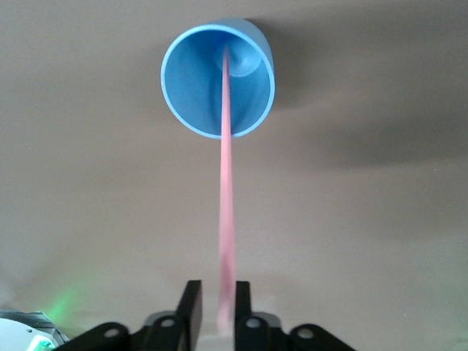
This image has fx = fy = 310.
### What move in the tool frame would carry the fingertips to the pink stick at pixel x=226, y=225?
right: 0.3 centimeters; up: 3.5 centimeters; forward: 2.0 centimeters

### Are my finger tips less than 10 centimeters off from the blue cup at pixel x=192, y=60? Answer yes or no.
no

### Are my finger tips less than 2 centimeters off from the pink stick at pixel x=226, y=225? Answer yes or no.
no

